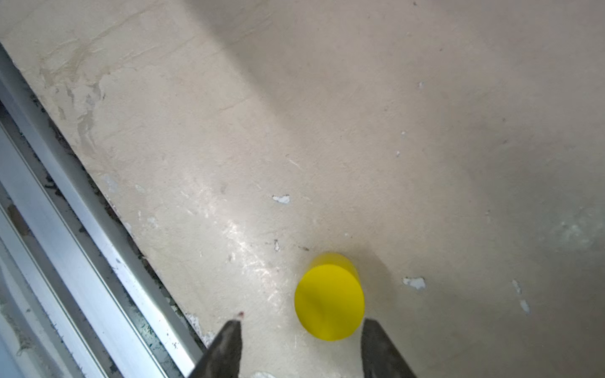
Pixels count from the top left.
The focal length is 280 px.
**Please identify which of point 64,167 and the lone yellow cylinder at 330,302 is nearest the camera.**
Looks like the lone yellow cylinder at 330,302.

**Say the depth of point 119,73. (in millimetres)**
About 175 millimetres.

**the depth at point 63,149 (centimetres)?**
Approximately 18.1 centimetres.

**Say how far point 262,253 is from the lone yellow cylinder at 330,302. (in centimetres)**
They're about 5.0 centimetres apart.

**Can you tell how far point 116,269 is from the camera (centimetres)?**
About 17.3 centimetres from the camera.

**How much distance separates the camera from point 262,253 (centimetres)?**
Approximately 15.9 centimetres.

